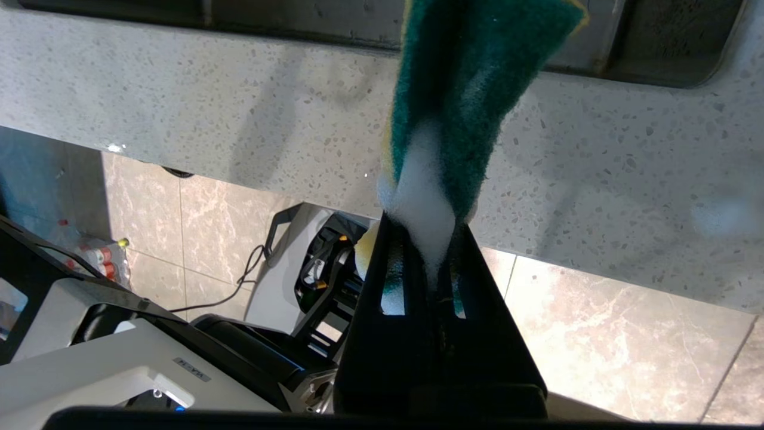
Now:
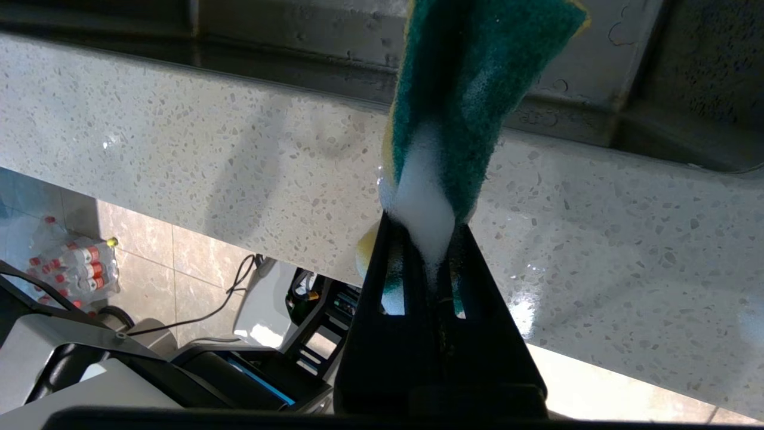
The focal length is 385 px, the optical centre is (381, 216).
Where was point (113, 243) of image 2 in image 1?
[124, 244]
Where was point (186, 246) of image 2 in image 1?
[196, 244]
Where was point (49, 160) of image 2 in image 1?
[87, 126]
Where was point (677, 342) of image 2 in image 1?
[642, 239]
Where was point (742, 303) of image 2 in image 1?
[693, 197]
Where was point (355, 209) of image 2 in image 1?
[362, 145]
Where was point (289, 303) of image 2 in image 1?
[297, 292]
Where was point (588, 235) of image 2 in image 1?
[562, 149]
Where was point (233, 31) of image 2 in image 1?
[243, 17]
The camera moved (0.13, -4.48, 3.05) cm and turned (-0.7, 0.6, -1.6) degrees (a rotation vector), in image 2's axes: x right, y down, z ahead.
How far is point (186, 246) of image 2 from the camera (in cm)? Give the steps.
Same point in image 1: (196, 244)
Lens distortion: small
Corrected for the turn = (196, 244) rotated by (0.7, -0.6, 1.6) degrees = (191, 234)
Shift in y = 234 - 246 = -12 px
Pixels from centre = 234 - 216 = 18 px
Depth = (focal length * move down - pixels from centre * move ahead) / shift = (385 * (-4.48) - 18 * 3.05) / (-12) = (-1724.8 - 54.9) / (-12) = -1779.7 / (-12) = 148.3 cm
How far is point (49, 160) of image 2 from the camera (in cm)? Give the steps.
Same point in image 1: (87, 126)
Lens distortion: small
Corrected for the turn = (87, 126) rotated by (0.7, -0.6, 1.6) degrees = (82, 112)
Shift in y = 112 - 160 = -48 px
Pixels from centre = 112 - 216 = -104 px
Depth = (focal length * move down - pixels from centre * move ahead) / shift = (385 * (-4.48) - (-104) * 3.05) / (-48) = (-1724.8 - (-317.2)) / (-48) = -1407.6 / (-48) = 29.3 cm
